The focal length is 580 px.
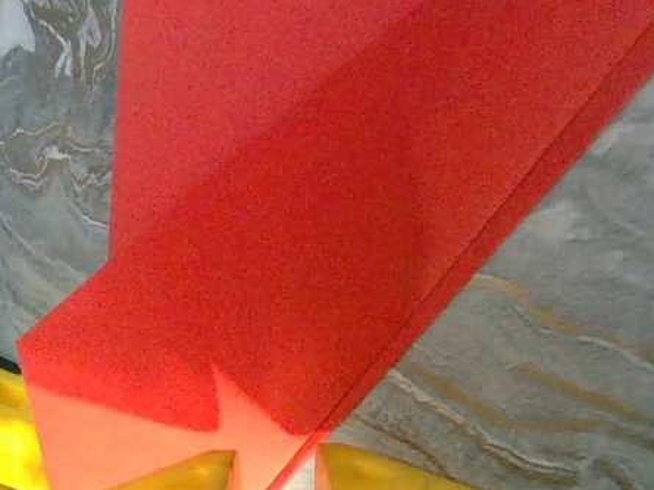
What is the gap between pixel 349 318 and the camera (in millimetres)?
88

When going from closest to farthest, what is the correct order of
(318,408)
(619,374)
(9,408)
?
(619,374)
(318,408)
(9,408)

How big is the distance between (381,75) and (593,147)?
2.8cm

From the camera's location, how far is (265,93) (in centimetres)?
9.2

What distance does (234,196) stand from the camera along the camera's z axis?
0.096 m

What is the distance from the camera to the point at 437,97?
76 mm

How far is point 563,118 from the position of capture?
70mm

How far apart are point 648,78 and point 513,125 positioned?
0.015 meters

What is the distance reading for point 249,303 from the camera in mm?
96

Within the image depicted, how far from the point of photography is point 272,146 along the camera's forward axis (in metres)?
0.091

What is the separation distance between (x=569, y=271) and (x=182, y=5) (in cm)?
7.8

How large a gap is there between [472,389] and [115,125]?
0.090 metres

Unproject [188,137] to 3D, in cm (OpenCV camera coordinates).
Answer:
(-2.5, -2.0, 10.4)

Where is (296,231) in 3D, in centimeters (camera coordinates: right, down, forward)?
(-0.5, -0.2, 8.9)

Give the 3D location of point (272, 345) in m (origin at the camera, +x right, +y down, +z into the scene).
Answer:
(-0.009, 0.017, 0.095)

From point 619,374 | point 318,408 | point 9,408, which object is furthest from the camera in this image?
point 9,408

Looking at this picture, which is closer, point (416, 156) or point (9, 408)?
point (416, 156)

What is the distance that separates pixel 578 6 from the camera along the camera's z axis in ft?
0.224

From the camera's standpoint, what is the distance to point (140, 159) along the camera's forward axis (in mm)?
115

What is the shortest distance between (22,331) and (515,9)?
0.152 meters

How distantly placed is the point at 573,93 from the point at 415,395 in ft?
0.157

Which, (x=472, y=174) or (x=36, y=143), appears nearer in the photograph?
(x=472, y=174)
